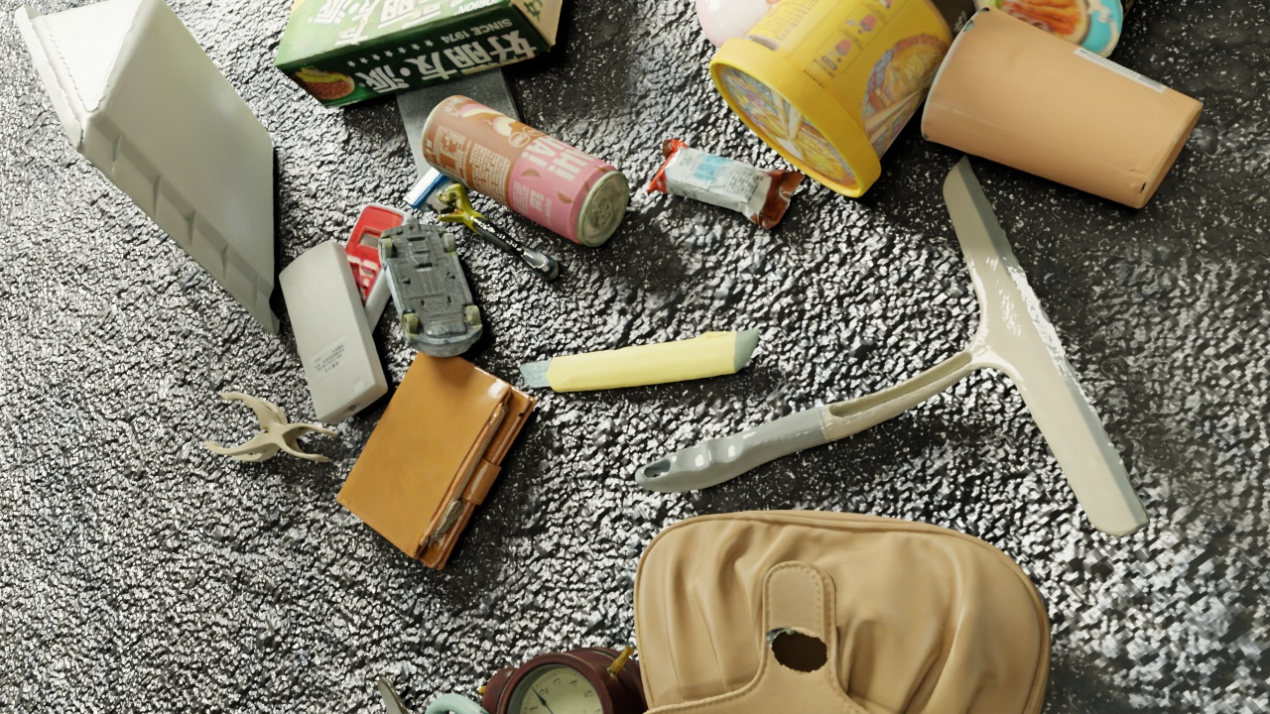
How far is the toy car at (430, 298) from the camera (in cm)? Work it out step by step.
Edges: (410, 223), (453, 356)
True span parallel to the image plane ~ 10.0 cm
Span in pixels = sqrt((453 - 410)**2 + (356 - 223)**2) = 140 px
Focal length ~ 910 px
Depth = focal length * true span / span in pixels = 910 * 10.0 / 140 = 65.0 cm
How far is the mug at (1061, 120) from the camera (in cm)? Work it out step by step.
Edges: (941, 65), (1171, 167)
True span parallel to the image plane ~ 13.7 cm
Span in pixels = sqrt((1171 - 941)**2 + (167 - 65)**2) = 252 px
Depth = focal length * true span / span in pixels = 910 * 13.7 / 252 = 49.5 cm
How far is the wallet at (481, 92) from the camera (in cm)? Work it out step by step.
Edges: (407, 137), (516, 105)
True span parallel to the image plane ~ 9.0 cm
Span in pixels = sqrt((516 - 407)**2 + (137 - 105)**2) = 114 px
Depth = focal length * true span / span in pixels = 910 * 9.0 / 114 = 71.8 cm
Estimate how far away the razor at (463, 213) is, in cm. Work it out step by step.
Edges: (414, 184), (560, 269)
True span parallel to the image plane ~ 12.4 cm
Span in pixels = sqrt((560 - 414)**2 + (269 - 184)**2) = 169 px
Depth = focal length * true span / span in pixels = 910 * 12.4 / 169 = 66.8 cm
